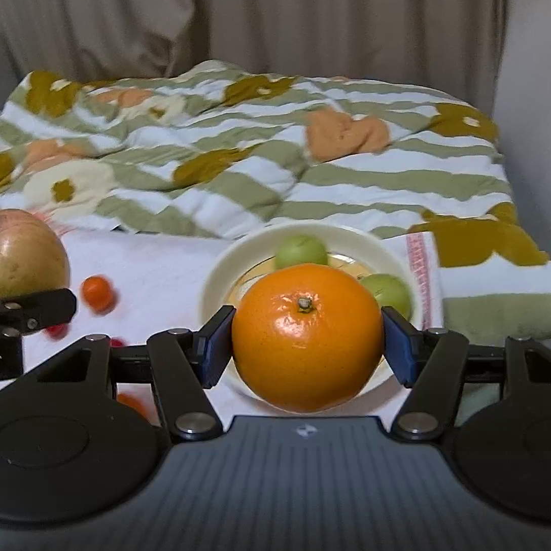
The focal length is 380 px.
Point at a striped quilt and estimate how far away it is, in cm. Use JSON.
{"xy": [202, 152], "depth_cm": 91.4}
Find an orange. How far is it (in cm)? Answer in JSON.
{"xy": [306, 326], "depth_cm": 11.1}
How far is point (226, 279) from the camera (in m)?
0.365
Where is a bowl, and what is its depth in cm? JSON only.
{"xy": [354, 251], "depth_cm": 38.9}
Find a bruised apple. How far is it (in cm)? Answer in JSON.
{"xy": [16, 255], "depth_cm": 14.5}
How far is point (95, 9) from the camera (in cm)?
115.3
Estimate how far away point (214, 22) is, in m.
1.271
